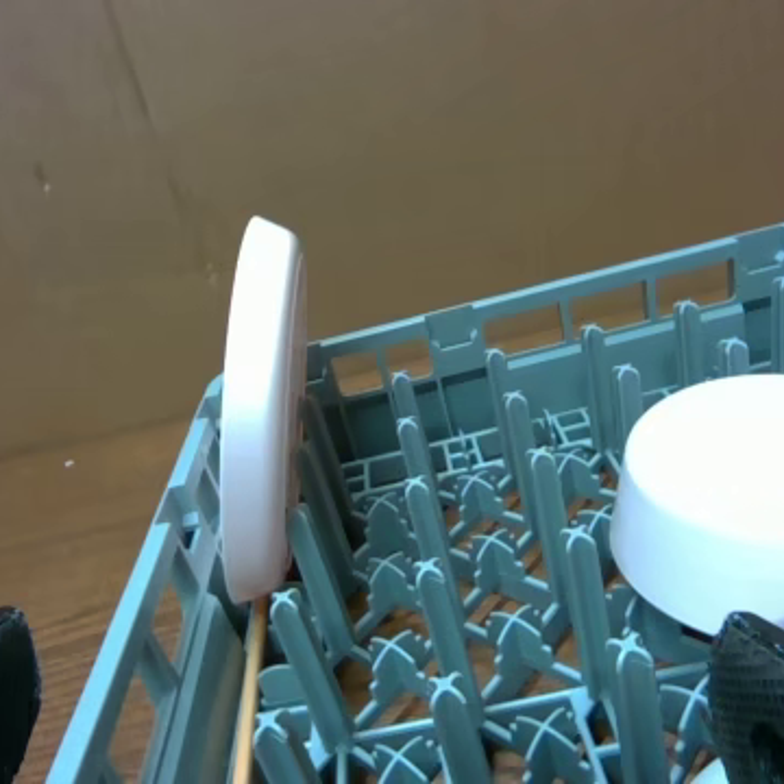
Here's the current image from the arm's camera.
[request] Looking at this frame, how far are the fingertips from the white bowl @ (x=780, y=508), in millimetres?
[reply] Around 186 millimetres, I'd say.
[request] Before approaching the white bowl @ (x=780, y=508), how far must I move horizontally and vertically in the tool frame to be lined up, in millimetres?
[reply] You'd move 131 millimetres right and 58 millimetres down.
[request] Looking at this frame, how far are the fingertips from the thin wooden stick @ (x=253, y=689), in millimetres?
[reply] Around 237 millimetres, I'd say.
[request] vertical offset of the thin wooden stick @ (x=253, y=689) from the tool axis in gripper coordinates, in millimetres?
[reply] The gripper should go 174 millimetres down.
